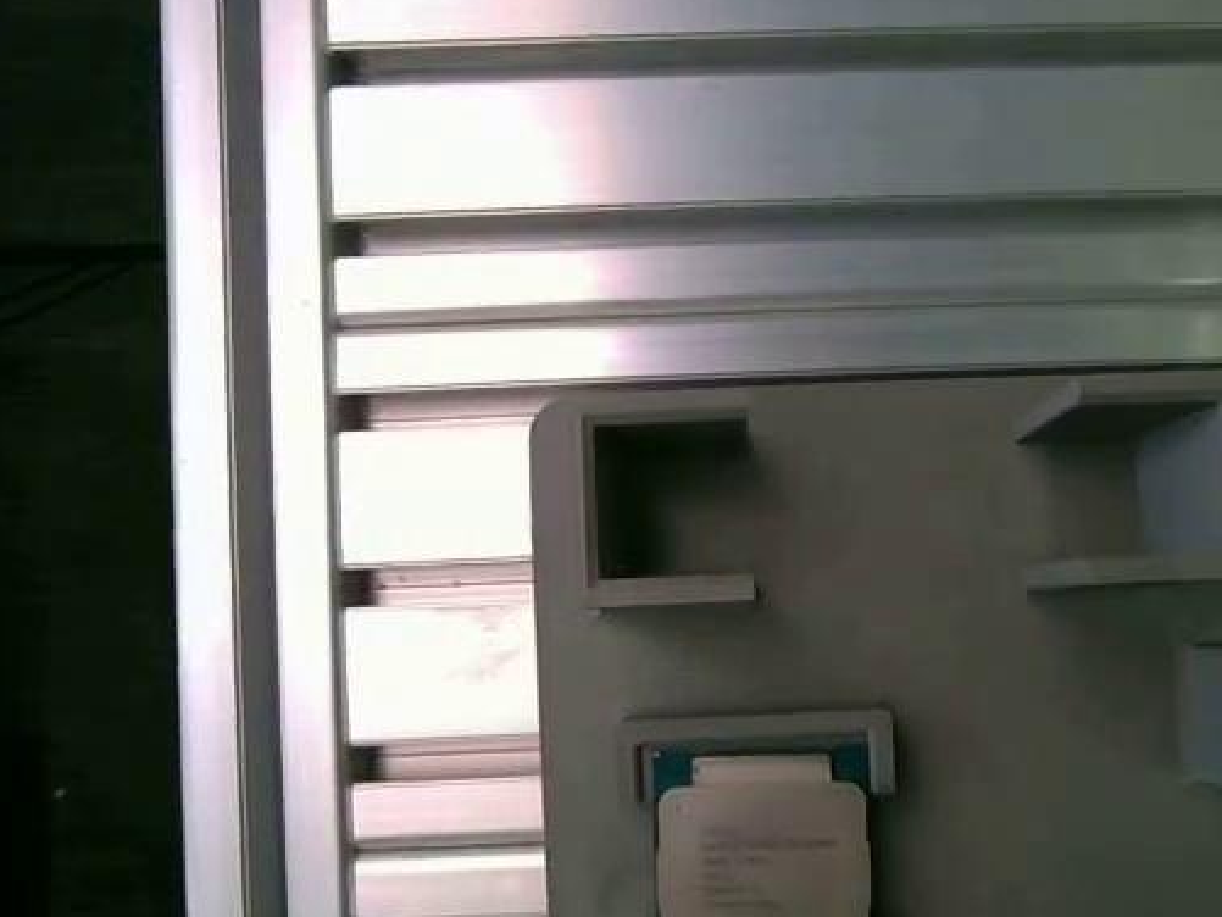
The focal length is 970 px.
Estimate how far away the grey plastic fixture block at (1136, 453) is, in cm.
18.0
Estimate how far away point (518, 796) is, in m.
0.218
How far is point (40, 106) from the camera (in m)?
1.050
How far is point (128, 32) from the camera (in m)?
1.053
